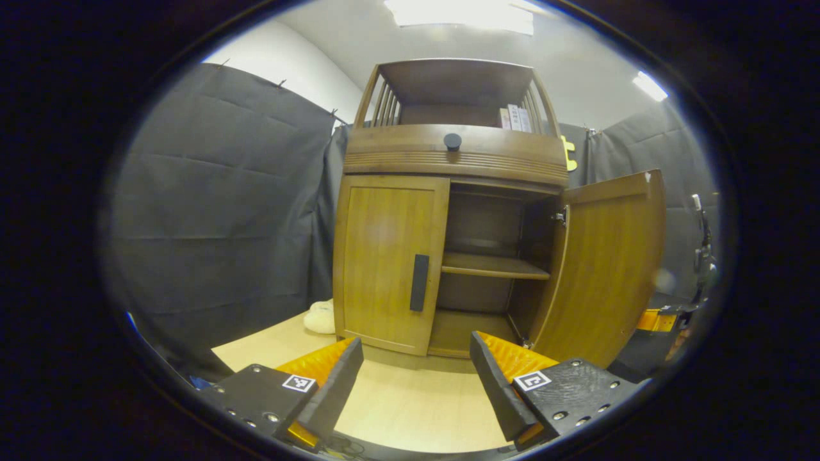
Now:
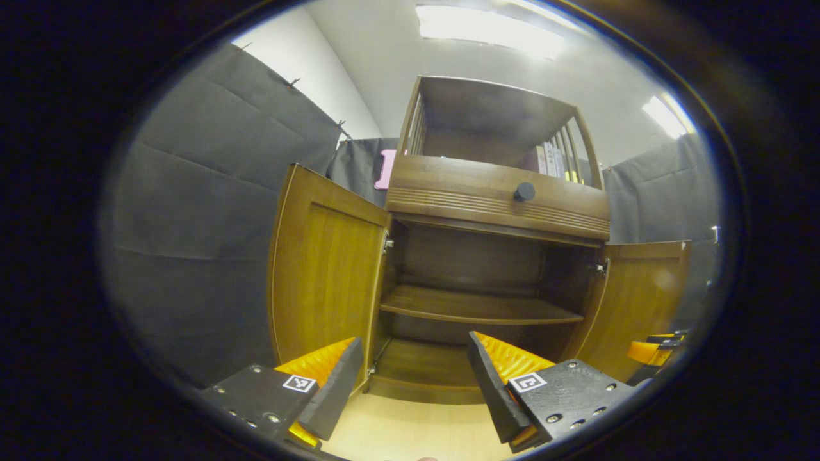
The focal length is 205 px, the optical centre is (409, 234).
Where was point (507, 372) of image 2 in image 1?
on the gripper
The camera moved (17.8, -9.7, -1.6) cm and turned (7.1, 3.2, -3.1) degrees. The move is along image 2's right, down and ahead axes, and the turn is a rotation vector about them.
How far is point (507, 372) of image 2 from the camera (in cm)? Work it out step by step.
In image 1: it moves with the camera, so can't triangulate
Depth by eye: about 7.3 cm
